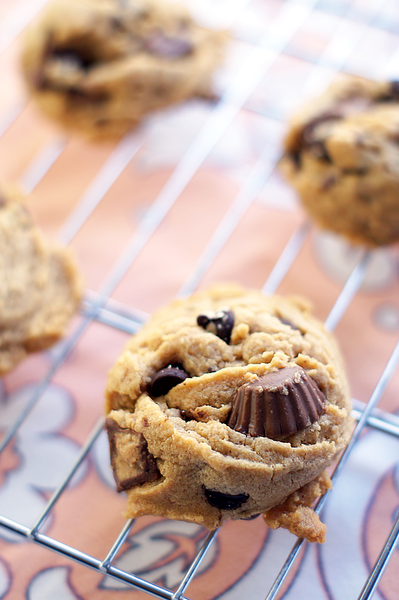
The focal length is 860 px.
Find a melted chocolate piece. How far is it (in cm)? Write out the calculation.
Pixel: (277, 404)
Edge pixels: (227, 421), (321, 390)
Span in pixels = √((321 - 227)² + (421 - 390)²) = 99 px
Actual span ≈ 2.1 cm
Depth = focal length × actual span / span in pixels = 860 × 2.1 / 99 = 18.2 cm
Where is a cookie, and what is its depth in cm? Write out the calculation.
Pixel: (229, 411)
Edge pixels: (118, 489), (332, 337)
Span in pixels = √((332 - 118)² + (489 - 337)²) = 262 px
Actual span ≈ 5.8 cm
Depth = focal length × actual span / span in pixels = 860 × 5.8 / 262 = 19.0 cm
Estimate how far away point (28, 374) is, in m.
0.245
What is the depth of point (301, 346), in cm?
19.6
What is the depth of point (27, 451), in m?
0.230
